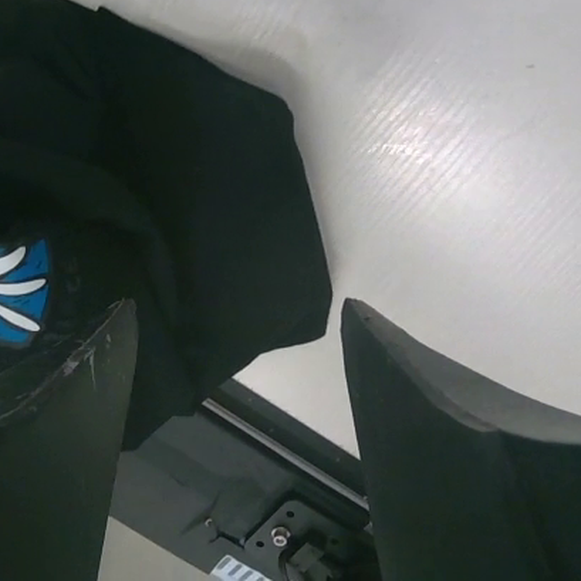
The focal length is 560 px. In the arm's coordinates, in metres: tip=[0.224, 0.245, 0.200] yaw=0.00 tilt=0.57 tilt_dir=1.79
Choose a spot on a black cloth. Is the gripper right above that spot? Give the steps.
Black cloth: pixel (145, 165)
Going straight down, the gripper lands at: (283, 184)
Offset right in the picture: about -0.076 m
Offset up in the picture: about 0.010 m
Picture right, in the arm's axes = (cos(yaw), sin(yaw)) = (cos(0.00), sin(0.00)) = (1.000, 0.000)
Picture up, in the arm's axes = (-sin(yaw), cos(yaw)) = (0.000, 1.000)
Move = offset right * picture right + offset up * picture up = -0.076 * (1.000, 0.000) + 0.010 * (0.000, 1.000) = (-0.076, 0.010) m
Target = tip + move = (0.224, 0.245) + (-0.076, 0.010) = (0.148, 0.255) m
Length of the move = sqrt((-0.076)^2 + 0.010^2) = 0.077 m
Lined up (within 0.02 m)? 0.077 >= 0.02, so no
